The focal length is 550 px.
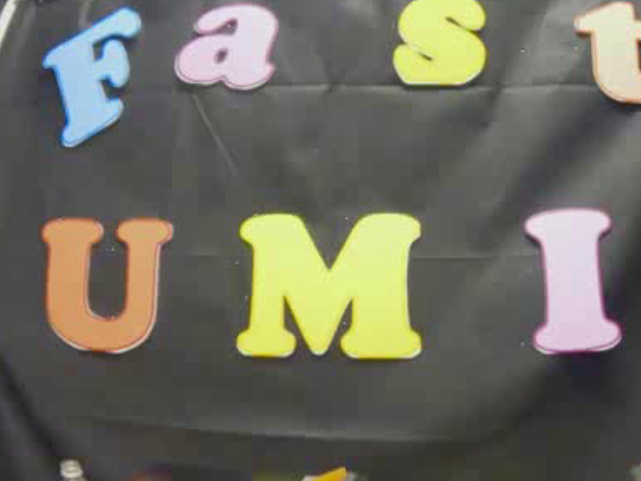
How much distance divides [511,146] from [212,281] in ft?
2.18

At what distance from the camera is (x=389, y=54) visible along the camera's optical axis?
41.85 inches

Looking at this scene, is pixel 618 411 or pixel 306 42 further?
pixel 306 42

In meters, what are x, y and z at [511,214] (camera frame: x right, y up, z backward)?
(0.358, 0.058, -0.964)

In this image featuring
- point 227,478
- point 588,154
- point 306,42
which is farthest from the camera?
point 306,42

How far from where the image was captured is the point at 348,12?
3.582ft

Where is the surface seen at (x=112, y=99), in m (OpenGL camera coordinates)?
(-0.504, 0.366, -1.153)

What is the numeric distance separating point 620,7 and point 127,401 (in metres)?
1.44

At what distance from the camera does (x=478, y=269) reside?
3.150 ft

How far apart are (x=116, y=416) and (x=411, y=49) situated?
1.07 m

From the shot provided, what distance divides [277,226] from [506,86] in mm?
563

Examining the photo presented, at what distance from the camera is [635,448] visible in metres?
0.83

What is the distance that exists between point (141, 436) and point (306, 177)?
698 millimetres

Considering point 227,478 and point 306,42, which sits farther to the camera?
point 306,42

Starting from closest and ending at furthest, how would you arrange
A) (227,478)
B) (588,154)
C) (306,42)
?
(227,478)
(588,154)
(306,42)

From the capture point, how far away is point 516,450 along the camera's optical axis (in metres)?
0.88

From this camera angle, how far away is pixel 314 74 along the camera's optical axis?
1.09m

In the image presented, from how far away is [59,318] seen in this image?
1075mm

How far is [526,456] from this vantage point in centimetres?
87.6

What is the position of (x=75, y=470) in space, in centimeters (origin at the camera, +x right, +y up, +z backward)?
(-37.3, -34.8, -64.3)

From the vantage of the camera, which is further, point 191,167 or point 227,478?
point 191,167

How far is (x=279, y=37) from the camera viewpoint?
1.12 m

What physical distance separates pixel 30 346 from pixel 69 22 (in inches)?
34.55
